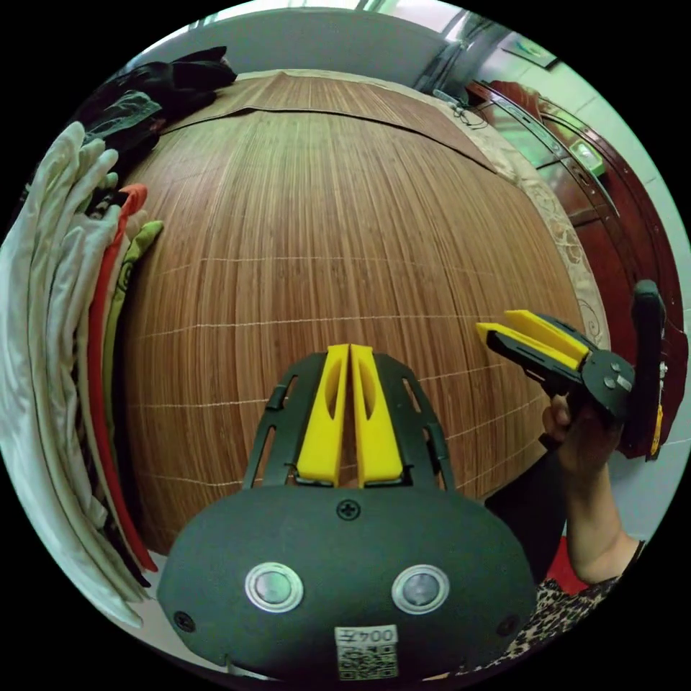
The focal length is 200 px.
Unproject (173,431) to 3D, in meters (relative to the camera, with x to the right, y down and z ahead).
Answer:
(-0.214, 0.098, 0.181)

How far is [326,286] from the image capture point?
0.852 feet

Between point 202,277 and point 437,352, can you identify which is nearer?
point 202,277

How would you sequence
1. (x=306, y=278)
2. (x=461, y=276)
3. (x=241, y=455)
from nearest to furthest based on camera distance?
(x=241, y=455)
(x=306, y=278)
(x=461, y=276)

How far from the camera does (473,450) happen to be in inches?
10.56

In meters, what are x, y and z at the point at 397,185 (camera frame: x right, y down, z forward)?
(0.103, -0.345, 0.333)

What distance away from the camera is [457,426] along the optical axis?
0.882 feet

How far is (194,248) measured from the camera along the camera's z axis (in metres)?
0.220

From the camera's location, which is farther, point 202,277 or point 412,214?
point 412,214

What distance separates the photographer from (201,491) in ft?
0.576

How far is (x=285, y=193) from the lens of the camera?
10.62 inches

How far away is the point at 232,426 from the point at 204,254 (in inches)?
9.16

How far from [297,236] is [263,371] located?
19.4cm

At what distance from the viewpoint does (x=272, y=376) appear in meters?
0.224

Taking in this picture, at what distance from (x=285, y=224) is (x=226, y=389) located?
24.2 cm

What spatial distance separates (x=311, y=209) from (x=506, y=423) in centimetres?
50.3

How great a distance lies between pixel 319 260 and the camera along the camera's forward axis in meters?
0.263

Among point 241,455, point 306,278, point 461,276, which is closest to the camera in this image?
point 241,455

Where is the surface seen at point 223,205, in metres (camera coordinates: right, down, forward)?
(-0.201, -0.234, 0.239)

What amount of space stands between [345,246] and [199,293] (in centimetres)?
21.5

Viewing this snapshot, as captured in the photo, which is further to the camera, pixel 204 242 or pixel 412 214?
pixel 412 214

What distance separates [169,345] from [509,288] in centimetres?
62.3

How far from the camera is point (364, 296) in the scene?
0.269 meters
